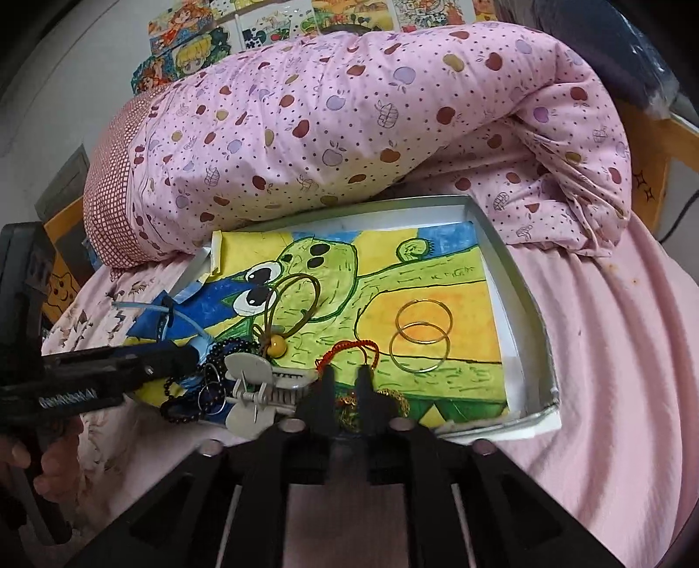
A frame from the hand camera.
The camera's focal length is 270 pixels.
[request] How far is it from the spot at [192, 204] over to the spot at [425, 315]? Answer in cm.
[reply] 29.0 centimetres.
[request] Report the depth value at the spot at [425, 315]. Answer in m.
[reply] 0.207 metres.
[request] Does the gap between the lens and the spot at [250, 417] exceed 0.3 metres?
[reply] Nope.
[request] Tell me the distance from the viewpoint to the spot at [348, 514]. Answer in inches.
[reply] 4.7 inches.
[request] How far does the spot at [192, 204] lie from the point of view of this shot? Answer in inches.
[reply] 10.8 inches.
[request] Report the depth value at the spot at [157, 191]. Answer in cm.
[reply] 26.1 centimetres.
